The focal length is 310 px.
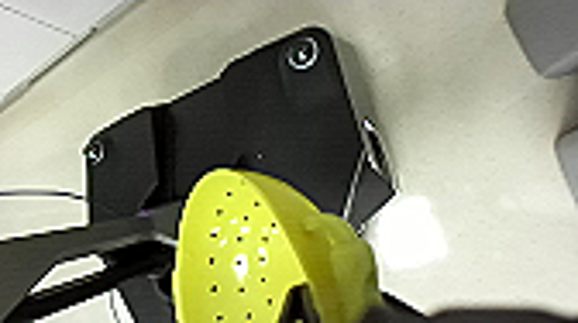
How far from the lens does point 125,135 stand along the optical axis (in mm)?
698

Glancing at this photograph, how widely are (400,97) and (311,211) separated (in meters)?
0.643

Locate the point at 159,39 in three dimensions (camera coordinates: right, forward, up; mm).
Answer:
(-426, 1032, 407)

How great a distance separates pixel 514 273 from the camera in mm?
645

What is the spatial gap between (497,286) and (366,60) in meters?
0.584

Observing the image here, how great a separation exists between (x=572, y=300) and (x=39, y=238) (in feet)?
2.880

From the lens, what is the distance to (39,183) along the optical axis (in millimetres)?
1270

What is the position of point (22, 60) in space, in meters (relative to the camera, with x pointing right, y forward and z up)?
(-0.958, 1.116, 0.367)

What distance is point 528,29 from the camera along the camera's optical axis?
24.04 inches

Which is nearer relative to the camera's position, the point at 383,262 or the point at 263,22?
the point at 383,262

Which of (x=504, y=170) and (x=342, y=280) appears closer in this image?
(x=342, y=280)

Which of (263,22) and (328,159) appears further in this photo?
(263,22)

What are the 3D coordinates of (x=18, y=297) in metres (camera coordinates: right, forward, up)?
(-0.220, 0.253, -0.111)

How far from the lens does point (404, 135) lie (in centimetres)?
72.9

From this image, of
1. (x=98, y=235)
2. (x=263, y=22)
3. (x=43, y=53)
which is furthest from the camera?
(x=43, y=53)

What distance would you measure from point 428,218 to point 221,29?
2.544 feet

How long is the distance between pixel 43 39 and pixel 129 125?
0.686 metres

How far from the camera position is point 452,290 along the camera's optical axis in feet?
2.236

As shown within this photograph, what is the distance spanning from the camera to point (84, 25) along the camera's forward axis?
106.6 cm

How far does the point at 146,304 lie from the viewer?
1.989 ft

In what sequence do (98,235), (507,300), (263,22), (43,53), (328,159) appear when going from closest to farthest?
1. (98,235)
2. (328,159)
3. (507,300)
4. (263,22)
5. (43,53)

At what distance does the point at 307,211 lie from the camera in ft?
0.551

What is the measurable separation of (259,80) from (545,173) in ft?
1.996
